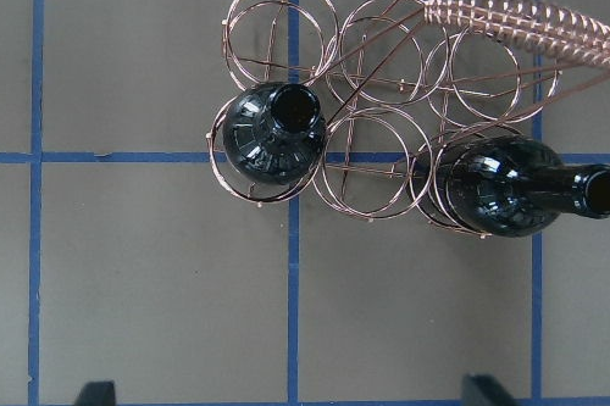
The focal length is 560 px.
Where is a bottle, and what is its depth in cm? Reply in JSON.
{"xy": [273, 126], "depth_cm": 28.8}
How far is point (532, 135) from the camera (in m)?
0.548
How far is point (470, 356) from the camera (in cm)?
54.3
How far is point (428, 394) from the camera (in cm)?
54.1
